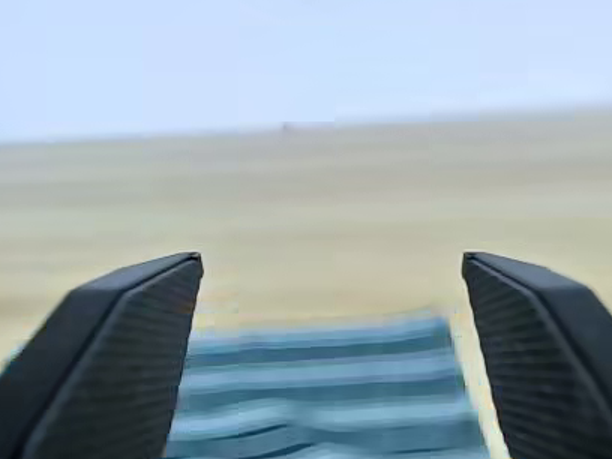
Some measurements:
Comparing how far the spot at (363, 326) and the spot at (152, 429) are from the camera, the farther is the spot at (363, 326).
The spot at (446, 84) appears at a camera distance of 61.7cm.
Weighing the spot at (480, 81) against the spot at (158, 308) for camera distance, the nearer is the spot at (158, 308).
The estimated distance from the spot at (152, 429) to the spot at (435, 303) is 26.5cm.
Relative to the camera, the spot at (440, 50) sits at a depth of 59.7cm.
